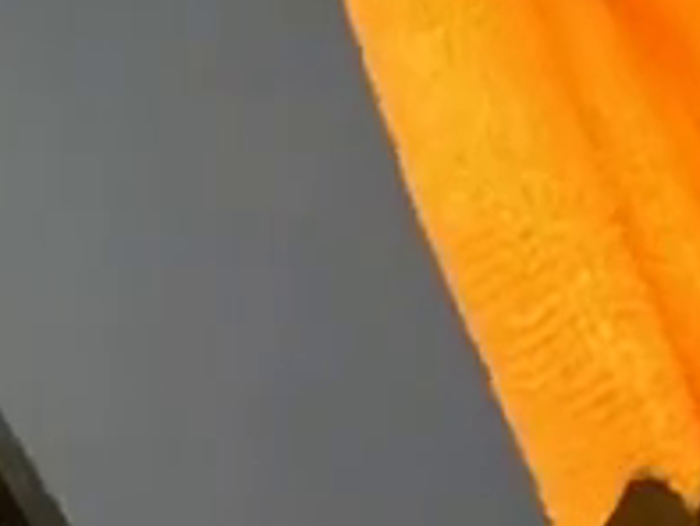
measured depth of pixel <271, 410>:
164 millimeters
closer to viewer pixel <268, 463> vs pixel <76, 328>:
pixel <268, 463>
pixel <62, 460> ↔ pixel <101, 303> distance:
25 millimeters
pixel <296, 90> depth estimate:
176 millimeters
